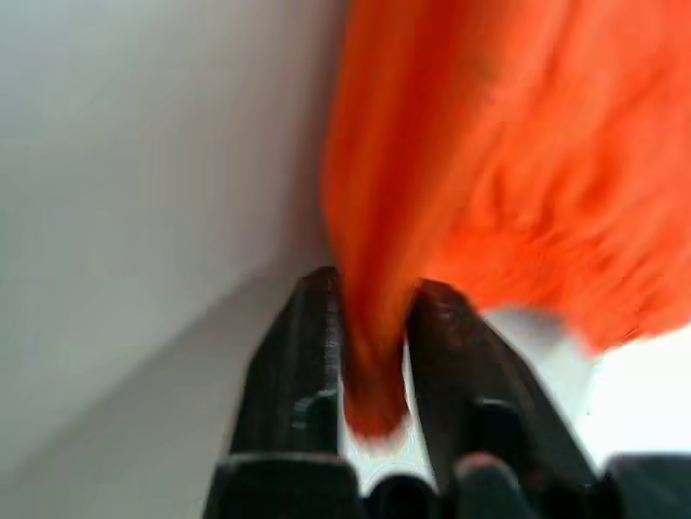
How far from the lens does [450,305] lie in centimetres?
7.5

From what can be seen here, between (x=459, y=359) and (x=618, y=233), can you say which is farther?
(x=618, y=233)

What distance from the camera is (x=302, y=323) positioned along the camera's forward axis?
69 mm

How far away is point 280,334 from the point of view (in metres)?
0.069

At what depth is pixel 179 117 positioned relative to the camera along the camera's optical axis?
7.7cm

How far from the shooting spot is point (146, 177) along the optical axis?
77 millimetres

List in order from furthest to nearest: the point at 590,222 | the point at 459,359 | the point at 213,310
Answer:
the point at 590,222, the point at 213,310, the point at 459,359

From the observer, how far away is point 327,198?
8.7 cm

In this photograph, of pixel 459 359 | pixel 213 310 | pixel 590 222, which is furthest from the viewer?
pixel 590 222

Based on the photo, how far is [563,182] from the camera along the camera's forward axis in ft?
0.403

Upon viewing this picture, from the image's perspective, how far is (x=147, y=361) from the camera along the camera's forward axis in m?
0.089

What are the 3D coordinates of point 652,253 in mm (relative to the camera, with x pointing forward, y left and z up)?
(154, -114, 2)

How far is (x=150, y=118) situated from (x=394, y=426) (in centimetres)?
7.7

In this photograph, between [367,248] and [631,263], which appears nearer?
[367,248]

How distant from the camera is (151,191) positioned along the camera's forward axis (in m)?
0.078

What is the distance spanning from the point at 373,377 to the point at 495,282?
0.065 metres

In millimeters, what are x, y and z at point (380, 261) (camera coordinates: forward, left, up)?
(76, -7, 0)

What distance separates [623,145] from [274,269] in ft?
0.361

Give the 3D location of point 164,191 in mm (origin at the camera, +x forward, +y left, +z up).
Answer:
(80, 33, 12)

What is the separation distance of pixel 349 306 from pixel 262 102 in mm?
45

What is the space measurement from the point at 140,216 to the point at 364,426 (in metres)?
0.061

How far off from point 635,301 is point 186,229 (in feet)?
0.560
